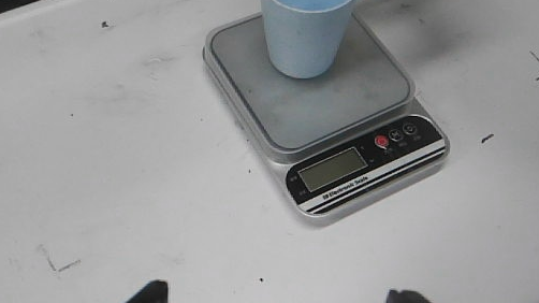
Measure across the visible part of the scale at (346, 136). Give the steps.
Actual span ≈ 14.4 cm
Opposite edges: (253, 144), (392, 59)
Span in the image = √((392 - 253)² + (144 - 59)²) = 163 px
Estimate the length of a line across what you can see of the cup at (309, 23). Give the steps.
Actual span ≈ 6.4 cm
Opposite edges: (263, 23), (348, 23)
Span in the image = 348 - 263 = 85 px
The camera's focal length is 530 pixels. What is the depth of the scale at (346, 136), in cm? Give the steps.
Distance from the camera = focal length × actual span / span in the image = 530 × 14.4 / 163 = 46.8 cm
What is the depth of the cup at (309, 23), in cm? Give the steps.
Distance from the camera = focal length × actual span / span in the image = 530 × 6.4 / 85 = 39.9 cm
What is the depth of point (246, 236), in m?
0.41
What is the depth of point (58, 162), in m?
0.44
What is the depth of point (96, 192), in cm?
42.5
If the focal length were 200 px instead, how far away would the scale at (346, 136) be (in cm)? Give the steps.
Distance from the camera = focal length × actual span / span in the image = 200 × 14.4 / 163 = 17.7 cm
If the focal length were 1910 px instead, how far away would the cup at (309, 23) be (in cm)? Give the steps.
Distance from the camera = focal length × actual span / span in the image = 1910 × 6.4 / 85 = 143.8 cm
